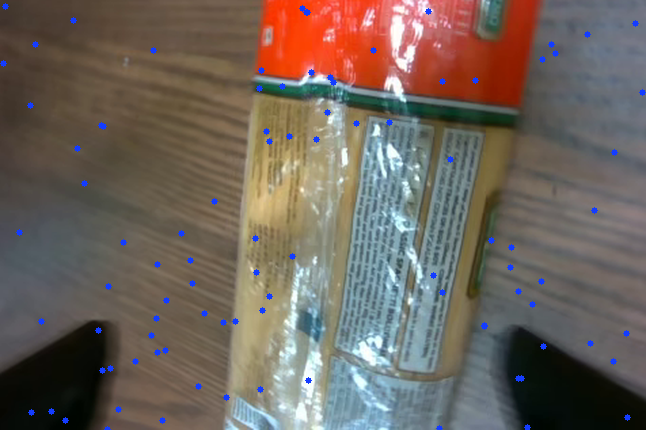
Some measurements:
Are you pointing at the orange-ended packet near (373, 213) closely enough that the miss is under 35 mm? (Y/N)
Y
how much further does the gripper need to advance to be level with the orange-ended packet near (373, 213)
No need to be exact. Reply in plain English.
Roughly 40 mm.
